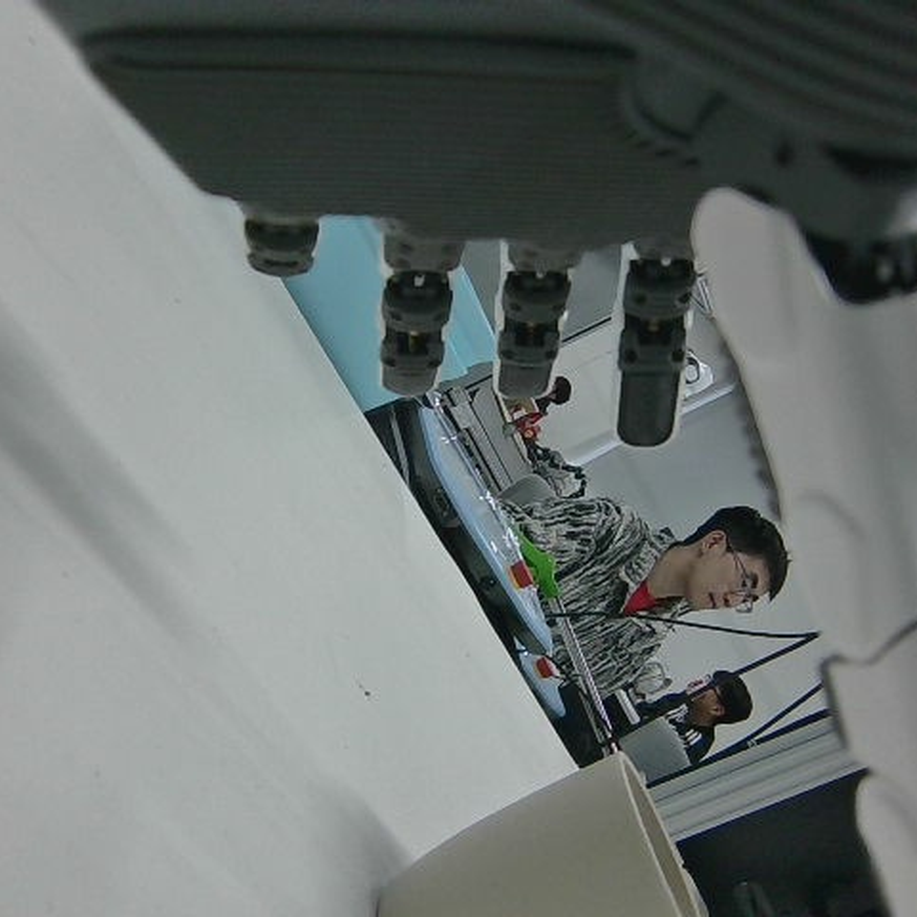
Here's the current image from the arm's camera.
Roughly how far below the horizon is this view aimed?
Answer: 7°
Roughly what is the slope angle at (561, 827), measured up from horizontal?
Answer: 88°
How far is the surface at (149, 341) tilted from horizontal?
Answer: 0°
